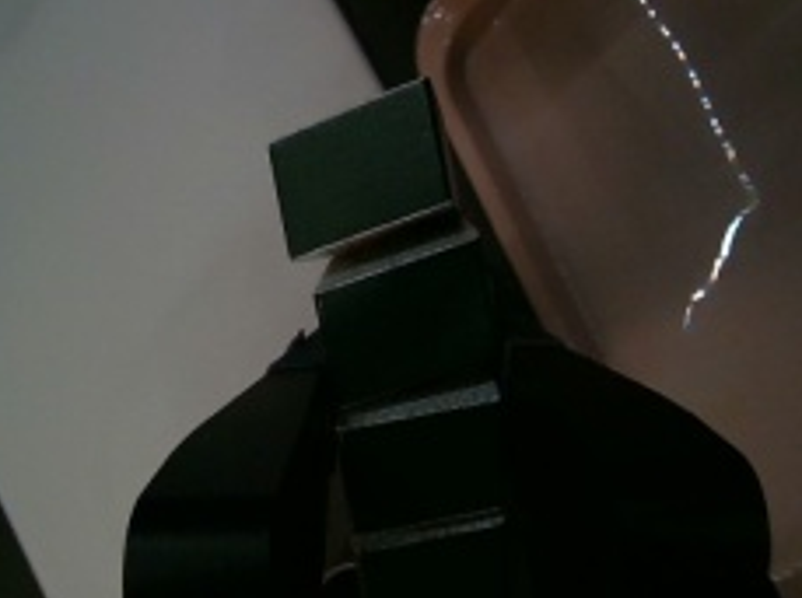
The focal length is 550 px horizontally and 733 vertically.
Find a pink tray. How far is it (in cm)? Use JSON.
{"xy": [632, 148], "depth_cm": 19.8}
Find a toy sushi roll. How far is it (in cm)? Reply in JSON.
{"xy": [372, 176], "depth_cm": 11.2}
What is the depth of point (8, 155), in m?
0.29
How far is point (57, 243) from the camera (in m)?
0.28
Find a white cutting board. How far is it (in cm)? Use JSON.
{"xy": [92, 148], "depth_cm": 27.1}
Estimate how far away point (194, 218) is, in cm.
25.6
